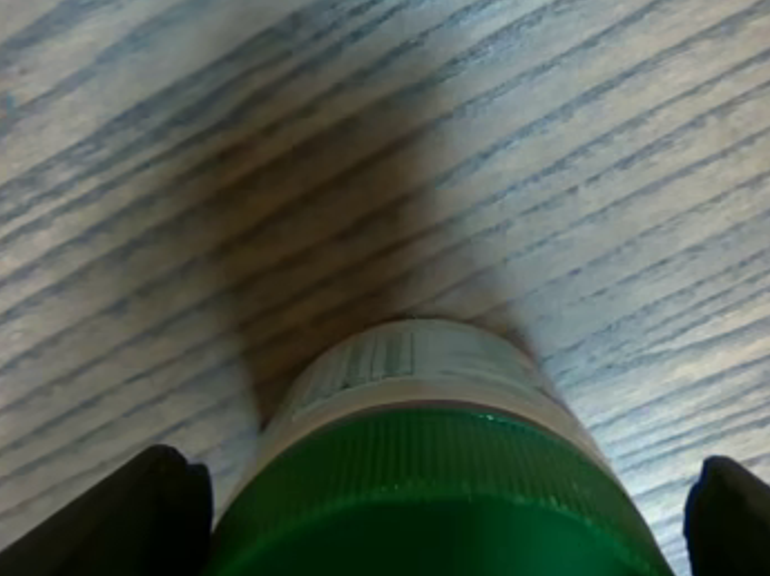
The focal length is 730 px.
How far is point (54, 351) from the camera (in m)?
0.150
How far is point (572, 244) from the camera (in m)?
0.157
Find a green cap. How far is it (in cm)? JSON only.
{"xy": [431, 523], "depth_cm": 7.7}
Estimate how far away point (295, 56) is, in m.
0.142
